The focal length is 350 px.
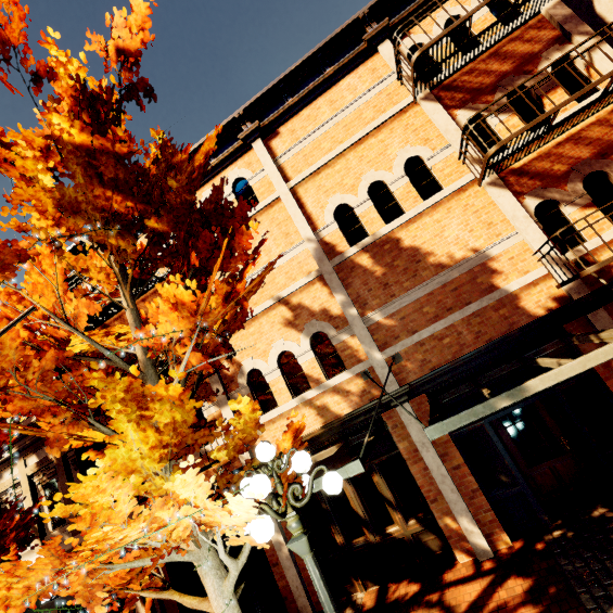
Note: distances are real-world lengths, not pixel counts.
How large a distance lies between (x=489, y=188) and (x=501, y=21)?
352cm

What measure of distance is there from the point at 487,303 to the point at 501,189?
95.5 inches

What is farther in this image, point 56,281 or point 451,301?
point 451,301

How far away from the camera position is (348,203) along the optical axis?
338 inches

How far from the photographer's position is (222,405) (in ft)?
29.3

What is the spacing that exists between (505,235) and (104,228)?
7.43m

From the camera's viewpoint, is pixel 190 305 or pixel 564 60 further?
pixel 564 60

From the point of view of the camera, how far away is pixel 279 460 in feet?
13.7

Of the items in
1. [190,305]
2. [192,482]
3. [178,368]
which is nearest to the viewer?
[192,482]

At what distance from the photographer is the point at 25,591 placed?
3.12 m

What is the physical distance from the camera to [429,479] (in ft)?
23.8

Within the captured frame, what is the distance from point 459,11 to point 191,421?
34.8ft

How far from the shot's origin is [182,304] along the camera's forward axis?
4.26 m

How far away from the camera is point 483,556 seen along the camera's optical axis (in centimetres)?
666

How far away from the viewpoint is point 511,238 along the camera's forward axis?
23.9ft

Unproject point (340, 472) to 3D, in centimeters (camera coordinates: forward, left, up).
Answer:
(500, -48, -237)

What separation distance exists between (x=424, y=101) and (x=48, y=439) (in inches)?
377

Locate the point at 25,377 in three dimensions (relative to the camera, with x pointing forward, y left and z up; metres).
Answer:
(3.74, 3.05, -0.76)

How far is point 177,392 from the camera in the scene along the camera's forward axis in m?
4.09

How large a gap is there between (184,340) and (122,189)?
2310 millimetres

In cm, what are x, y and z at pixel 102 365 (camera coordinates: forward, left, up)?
(352, 208, -59)

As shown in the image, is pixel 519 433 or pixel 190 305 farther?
pixel 519 433

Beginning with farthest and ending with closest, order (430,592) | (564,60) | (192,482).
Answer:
(564,60) > (430,592) > (192,482)
